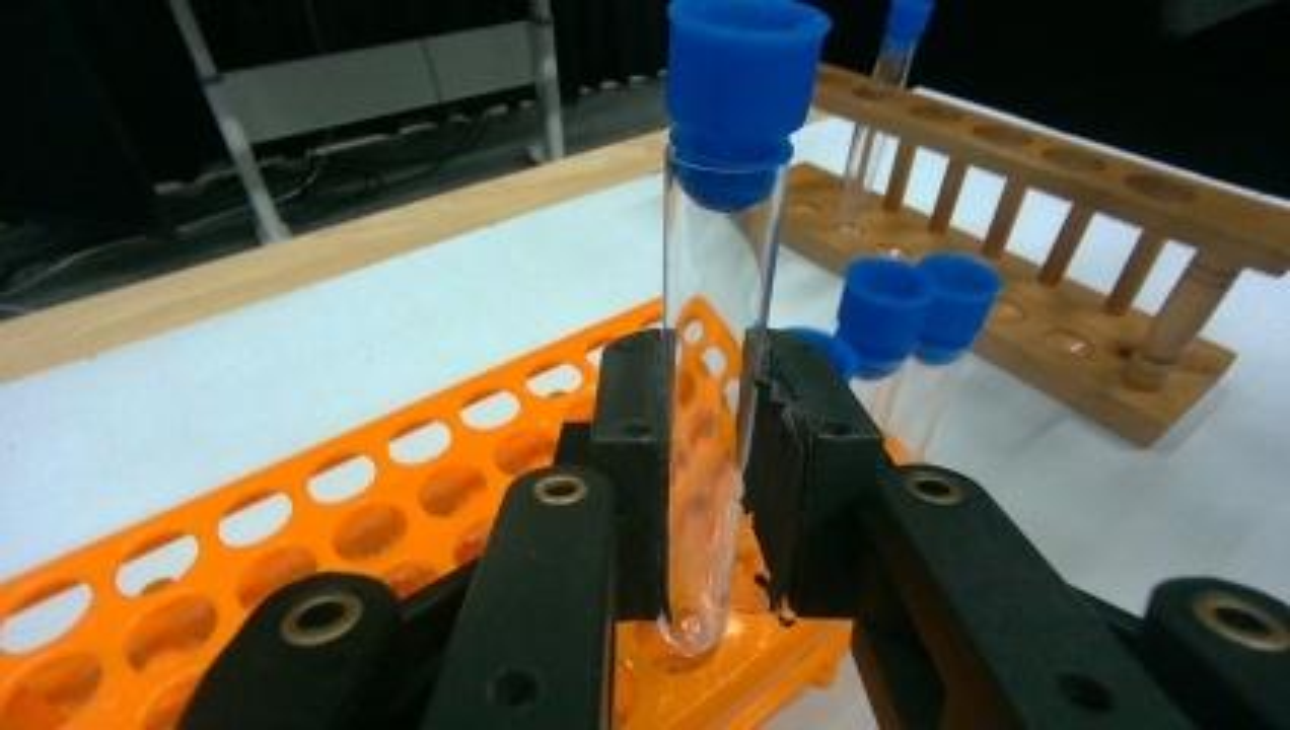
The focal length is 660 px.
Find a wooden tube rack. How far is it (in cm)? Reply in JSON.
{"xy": [1121, 360], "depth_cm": 26.6}
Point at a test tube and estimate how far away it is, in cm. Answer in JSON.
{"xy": [746, 44], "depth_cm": 5.3}
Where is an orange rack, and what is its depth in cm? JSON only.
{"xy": [123, 615], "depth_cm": 14.9}
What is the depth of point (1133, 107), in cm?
70.3
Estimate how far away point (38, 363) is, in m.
0.322
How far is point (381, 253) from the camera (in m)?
0.399
